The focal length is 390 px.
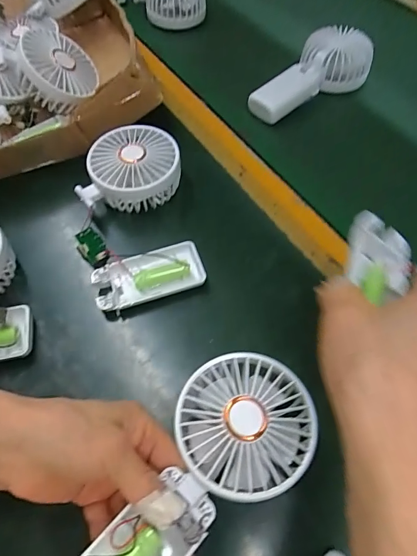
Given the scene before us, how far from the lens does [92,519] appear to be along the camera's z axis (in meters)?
0.243

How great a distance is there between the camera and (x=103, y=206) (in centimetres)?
39.9

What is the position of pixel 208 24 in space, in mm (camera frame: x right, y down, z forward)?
(0, -384, 594)

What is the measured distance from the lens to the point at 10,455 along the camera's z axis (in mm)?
217

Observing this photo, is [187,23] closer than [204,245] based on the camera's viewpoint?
No

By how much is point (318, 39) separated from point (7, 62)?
36.3 cm

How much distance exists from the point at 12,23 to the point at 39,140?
242 mm

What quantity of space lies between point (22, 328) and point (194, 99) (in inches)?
13.19

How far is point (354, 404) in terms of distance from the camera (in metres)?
0.156

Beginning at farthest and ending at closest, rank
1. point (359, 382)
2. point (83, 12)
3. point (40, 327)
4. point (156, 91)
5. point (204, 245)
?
point (83, 12), point (156, 91), point (204, 245), point (40, 327), point (359, 382)

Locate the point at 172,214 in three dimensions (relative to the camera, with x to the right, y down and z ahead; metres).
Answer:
(-0.035, -0.063, 0.385)

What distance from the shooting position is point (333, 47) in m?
0.485

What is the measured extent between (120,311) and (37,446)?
0.467 ft

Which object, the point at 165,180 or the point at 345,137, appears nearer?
the point at 165,180

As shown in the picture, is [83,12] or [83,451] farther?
[83,12]

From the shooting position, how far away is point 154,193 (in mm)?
372

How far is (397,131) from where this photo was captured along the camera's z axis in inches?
18.79

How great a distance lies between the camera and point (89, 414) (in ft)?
0.750

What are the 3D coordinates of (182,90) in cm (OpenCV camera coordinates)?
(-3.3, -23.5, 49.2)

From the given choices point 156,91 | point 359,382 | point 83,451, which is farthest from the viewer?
point 156,91

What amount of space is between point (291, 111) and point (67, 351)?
14.73 inches

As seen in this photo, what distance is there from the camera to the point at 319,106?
48.4 cm

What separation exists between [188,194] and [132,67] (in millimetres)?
134
